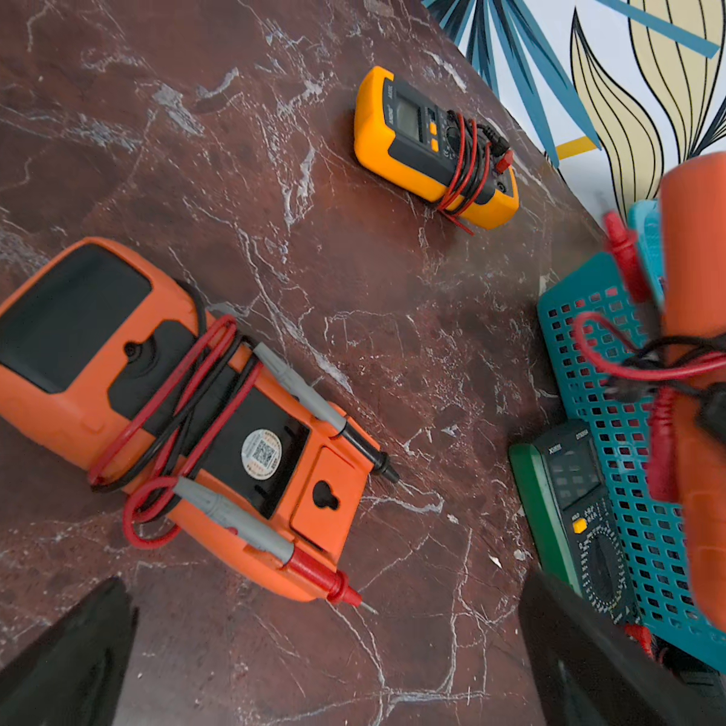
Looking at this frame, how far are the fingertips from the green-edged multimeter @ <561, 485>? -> 28.0 cm
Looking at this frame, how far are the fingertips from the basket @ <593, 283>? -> 33.3 cm
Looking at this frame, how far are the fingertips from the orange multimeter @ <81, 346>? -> 11.7 cm
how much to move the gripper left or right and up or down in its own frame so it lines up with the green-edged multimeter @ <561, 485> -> right: 17.7 cm, down: 13.1 cm
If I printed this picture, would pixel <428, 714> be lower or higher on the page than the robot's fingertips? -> lower
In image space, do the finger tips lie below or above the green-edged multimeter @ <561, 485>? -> below
